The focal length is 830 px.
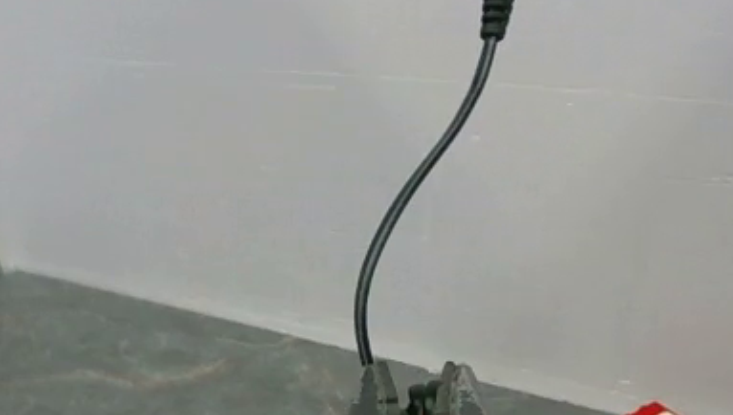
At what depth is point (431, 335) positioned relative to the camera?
0.683m

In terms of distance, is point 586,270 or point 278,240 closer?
point 586,270

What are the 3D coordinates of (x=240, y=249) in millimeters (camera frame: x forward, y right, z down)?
(757, -112, 40)

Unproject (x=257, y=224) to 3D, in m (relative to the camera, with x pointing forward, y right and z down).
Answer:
(0.736, -0.093, 0.017)

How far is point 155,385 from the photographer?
0.692 metres

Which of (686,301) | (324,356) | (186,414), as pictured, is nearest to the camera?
(686,301)

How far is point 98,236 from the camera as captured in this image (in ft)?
2.804

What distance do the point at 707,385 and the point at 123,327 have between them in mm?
522

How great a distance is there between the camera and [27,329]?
0.803 meters

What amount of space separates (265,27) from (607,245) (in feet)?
1.004

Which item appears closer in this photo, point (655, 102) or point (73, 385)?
point (655, 102)

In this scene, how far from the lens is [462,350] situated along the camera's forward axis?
671 mm

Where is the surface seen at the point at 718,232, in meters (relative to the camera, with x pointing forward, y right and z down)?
(0.528, 0.232, 0.016)

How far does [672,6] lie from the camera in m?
0.495

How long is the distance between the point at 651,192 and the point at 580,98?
7.8 cm

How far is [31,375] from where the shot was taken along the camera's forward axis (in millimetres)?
730

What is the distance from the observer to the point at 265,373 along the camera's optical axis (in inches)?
27.21

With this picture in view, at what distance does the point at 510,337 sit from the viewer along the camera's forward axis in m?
0.642

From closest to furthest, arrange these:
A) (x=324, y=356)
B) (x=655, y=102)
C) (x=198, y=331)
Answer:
(x=655, y=102)
(x=324, y=356)
(x=198, y=331)

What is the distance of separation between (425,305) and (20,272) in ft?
1.622

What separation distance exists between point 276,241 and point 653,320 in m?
0.329

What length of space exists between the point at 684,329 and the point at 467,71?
237 mm
